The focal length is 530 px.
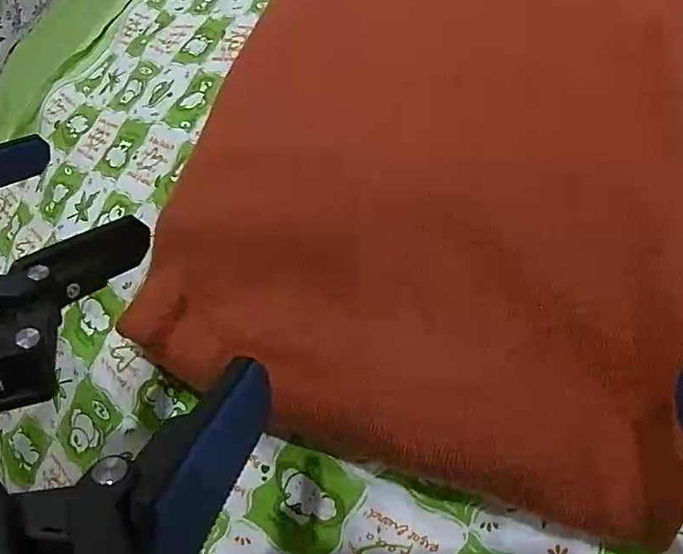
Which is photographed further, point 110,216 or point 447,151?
point 110,216

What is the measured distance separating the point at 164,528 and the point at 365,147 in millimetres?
151

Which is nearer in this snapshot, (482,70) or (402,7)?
(482,70)

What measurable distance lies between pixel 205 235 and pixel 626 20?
19.2 centimetres

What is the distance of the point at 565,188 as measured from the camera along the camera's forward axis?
152mm

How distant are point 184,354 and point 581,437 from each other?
151 mm

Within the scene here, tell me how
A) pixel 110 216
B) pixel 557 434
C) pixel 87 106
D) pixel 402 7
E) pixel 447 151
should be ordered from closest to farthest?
pixel 557 434 < pixel 447 151 < pixel 402 7 < pixel 110 216 < pixel 87 106

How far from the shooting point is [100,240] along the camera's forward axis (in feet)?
0.521

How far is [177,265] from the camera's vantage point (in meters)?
0.227

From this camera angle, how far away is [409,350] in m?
0.163

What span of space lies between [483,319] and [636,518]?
7.5cm

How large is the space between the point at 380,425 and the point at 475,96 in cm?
12.0

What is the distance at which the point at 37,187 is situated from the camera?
36.0cm

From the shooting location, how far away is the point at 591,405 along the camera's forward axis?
132mm

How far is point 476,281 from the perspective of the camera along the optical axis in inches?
6.25

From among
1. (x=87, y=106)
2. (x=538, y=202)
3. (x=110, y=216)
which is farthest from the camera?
(x=87, y=106)

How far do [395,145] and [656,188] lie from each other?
0.305ft

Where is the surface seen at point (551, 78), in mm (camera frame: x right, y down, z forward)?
(74, -72, 169)

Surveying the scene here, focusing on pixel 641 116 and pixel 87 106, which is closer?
pixel 641 116

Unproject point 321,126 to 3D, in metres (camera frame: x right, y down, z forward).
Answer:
(-0.009, -0.059, 0.205)

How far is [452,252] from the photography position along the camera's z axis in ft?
0.541

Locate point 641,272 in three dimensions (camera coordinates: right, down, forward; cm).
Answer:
(8.4, 0.0, 13.2)

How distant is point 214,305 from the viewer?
0.208 metres
